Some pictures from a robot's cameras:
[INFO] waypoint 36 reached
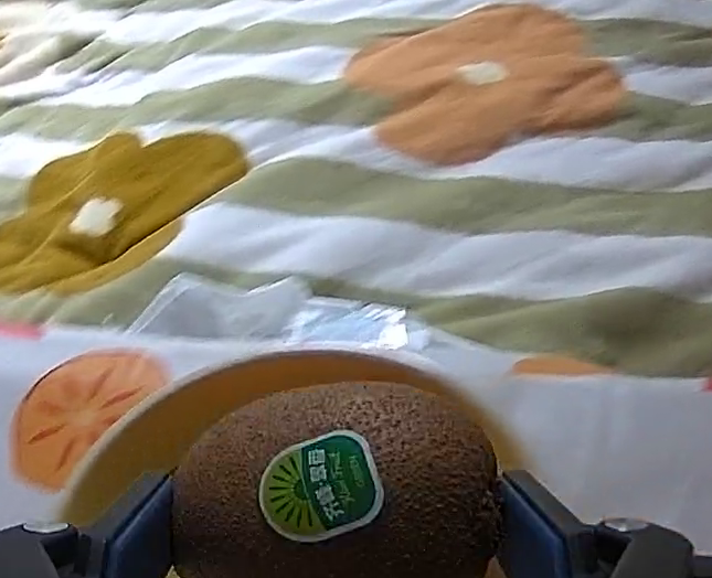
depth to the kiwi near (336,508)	115 millimeters.
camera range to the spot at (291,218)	713 millimeters.
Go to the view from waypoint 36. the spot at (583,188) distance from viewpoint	693 millimeters.
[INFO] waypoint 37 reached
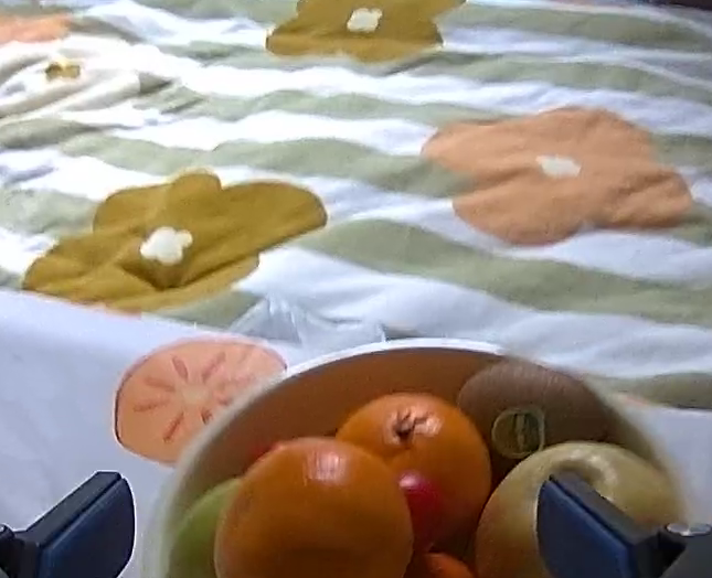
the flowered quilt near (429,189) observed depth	825 millimeters.
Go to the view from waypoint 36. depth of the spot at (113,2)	1096 millimeters.
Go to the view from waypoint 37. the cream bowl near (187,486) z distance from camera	298 millimeters.
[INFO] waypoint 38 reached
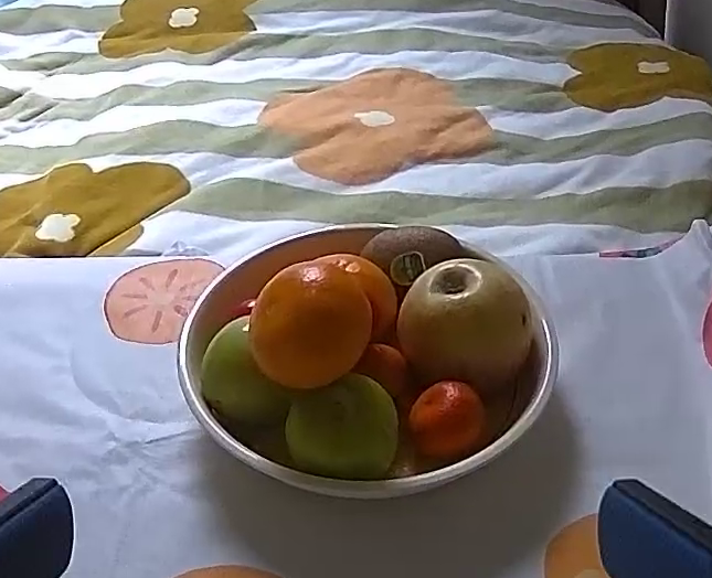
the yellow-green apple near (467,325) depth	405 millimeters.
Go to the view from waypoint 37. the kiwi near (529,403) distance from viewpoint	304 millimeters.
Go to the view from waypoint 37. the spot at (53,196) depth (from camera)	898 millimeters.
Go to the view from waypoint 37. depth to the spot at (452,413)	295 millimeters.
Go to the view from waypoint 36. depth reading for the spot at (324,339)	562 millimeters.
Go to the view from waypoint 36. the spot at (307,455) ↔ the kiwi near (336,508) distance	9 millimeters.
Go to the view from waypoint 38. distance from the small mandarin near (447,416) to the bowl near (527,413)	39 millimeters.
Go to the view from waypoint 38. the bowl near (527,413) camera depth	386 millimeters.
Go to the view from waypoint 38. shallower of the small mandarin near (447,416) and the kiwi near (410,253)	The small mandarin.
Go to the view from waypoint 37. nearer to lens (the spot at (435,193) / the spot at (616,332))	The spot at (616,332).
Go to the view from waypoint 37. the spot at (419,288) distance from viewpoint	711 millimeters.
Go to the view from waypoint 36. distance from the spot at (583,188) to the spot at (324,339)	283 millimeters.
